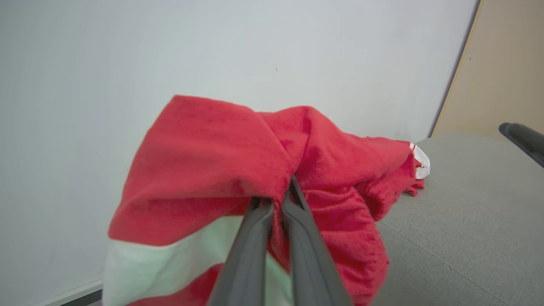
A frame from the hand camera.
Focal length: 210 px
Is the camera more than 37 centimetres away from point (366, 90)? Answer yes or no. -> yes
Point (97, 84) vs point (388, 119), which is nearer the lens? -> point (97, 84)
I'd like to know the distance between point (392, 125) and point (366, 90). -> 38.1 centimetres
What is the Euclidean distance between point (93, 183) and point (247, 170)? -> 53.0 centimetres
